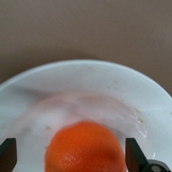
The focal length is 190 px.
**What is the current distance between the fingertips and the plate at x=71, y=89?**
Roughly 4.7 cm.

